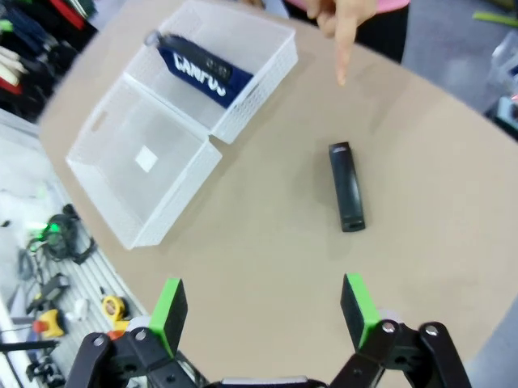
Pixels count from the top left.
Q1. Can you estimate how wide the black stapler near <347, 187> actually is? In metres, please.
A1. The real-world width of the black stapler near <347, 187> is close to 0.031 metres.

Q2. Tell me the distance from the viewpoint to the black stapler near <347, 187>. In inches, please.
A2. From the viewpoint of this photo, the black stapler near <347, 187> is 14.3 inches away.

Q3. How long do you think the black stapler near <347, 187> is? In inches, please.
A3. In the real world, the longest dimension of the black stapler near <347, 187> is about 4.8 inches.

